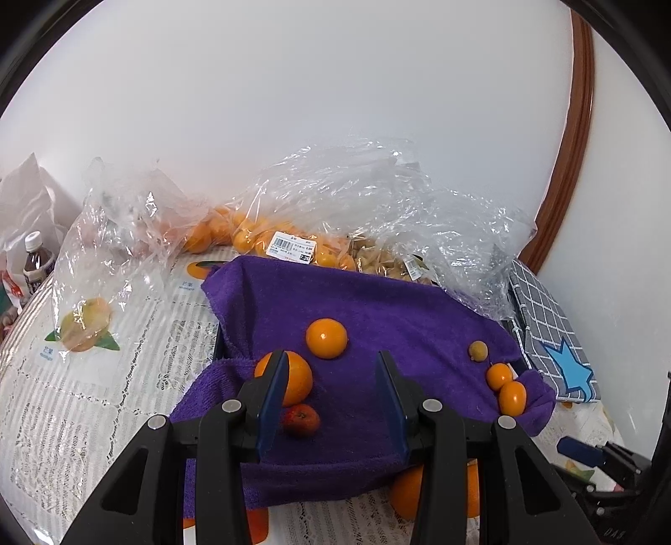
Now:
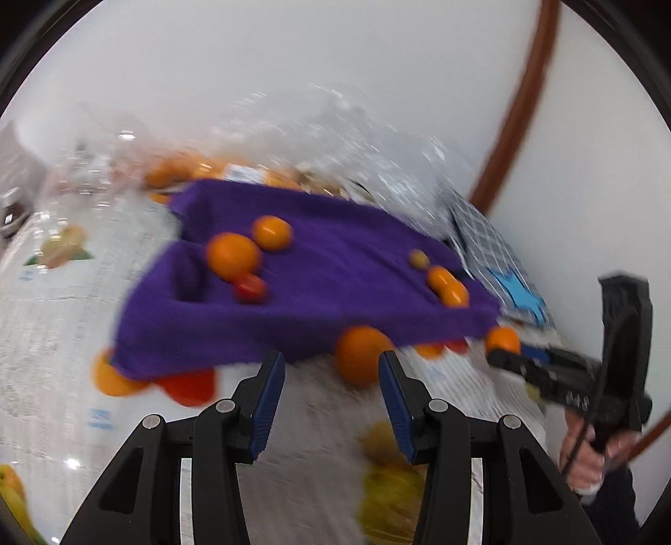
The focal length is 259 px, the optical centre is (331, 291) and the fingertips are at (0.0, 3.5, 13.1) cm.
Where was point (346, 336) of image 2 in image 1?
[405, 481]
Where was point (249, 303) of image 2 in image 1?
[299, 438]
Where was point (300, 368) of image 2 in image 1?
[353, 503]
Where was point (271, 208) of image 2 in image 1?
[322, 293]
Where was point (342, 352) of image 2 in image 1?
[397, 488]
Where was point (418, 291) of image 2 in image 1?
[476, 392]
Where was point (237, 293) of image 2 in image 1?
[287, 427]
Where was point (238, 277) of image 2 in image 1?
[288, 408]
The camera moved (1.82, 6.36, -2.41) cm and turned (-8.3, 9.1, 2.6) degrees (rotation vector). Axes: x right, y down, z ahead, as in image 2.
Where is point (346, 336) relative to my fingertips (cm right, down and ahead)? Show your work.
In image 1: (405, 481)
Lens distortion: too large to triangulate
Estimated depth ~ 16.3 cm
Right of the camera = (x - centre x) * depth / focal length = (346 - 331) * 16.3 / 259 = 0.9 cm
Down from the camera = (y - centre y) * depth / focal length = (336 - 291) * 16.3 / 259 = 2.8 cm
From the fingertips = (right, down, depth) - fingertips = (0.9, 2.8, 16.3) - (0.0, 3.5, 13.1) = (0.9, -0.7, 3.2) cm
Between the fingers? no
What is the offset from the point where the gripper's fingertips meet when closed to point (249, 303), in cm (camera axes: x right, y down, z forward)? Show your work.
In image 1: (299, 438)
Lens distortion: too large to triangulate
Estimated depth ~ 17.6 cm
Right of the camera ~ -5.8 cm
Down from the camera ~ 0.8 cm
From the fingertips = (right, down, depth) - fingertips = (-5.8, 0.8, 17.6) - (0.0, 3.5, 13.1) = (-5.8, -2.7, 4.5) cm
Between the fingers? no
